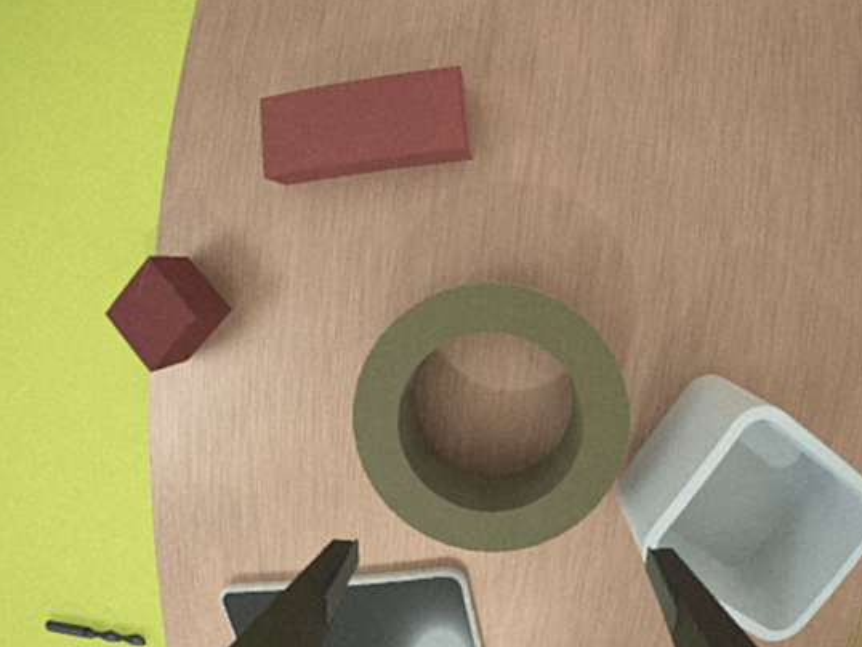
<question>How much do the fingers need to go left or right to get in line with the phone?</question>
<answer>left: 66 mm</answer>
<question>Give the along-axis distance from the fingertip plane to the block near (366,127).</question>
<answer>127 mm</answer>
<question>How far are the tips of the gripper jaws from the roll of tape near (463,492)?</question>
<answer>131 mm</answer>
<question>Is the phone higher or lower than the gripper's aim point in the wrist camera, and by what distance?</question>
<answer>down: 123 mm</answer>
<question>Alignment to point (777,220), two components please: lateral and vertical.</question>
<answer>right: 135 mm, up: 93 mm</answer>
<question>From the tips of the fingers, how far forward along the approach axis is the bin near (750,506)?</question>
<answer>152 mm</answer>
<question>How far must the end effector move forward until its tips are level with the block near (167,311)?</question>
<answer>119 mm</answer>
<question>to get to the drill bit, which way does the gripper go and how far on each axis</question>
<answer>left: 272 mm, down: 162 mm, forward: 149 mm</answer>
